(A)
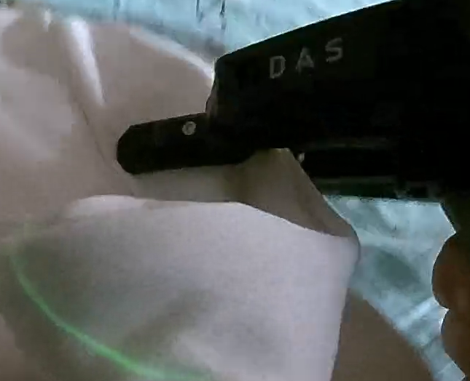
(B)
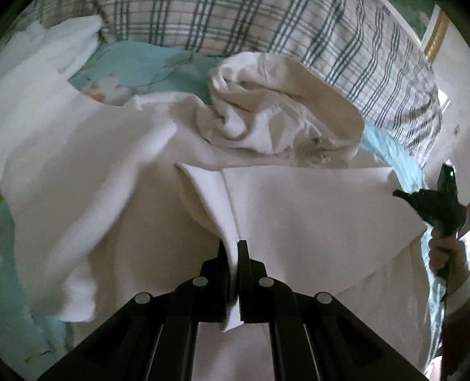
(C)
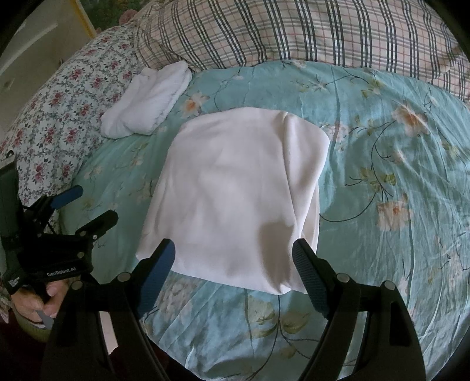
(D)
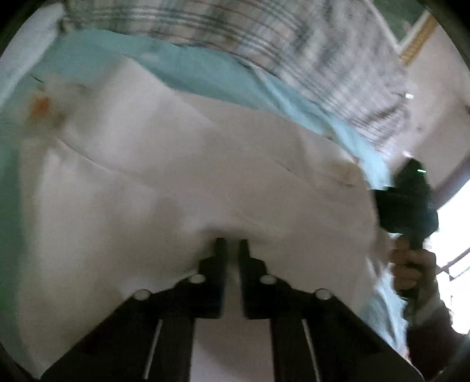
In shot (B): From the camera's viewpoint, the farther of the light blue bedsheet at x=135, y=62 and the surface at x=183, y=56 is the surface at x=183, y=56.
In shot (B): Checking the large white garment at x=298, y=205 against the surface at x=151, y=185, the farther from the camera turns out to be the large white garment at x=298, y=205.
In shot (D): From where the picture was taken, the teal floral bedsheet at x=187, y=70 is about 202mm away.
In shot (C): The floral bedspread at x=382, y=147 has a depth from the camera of 237mm.
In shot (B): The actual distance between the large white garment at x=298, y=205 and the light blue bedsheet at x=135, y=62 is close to 325mm.
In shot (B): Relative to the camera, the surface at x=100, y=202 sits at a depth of 101mm.
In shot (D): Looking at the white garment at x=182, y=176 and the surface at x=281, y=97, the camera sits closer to the white garment at x=182, y=176.
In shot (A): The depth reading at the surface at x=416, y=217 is 228mm.
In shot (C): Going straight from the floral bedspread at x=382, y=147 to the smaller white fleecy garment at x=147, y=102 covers 633mm.
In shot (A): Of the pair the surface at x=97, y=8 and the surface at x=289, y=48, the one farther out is the surface at x=97, y=8.
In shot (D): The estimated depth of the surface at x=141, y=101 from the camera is 130mm.
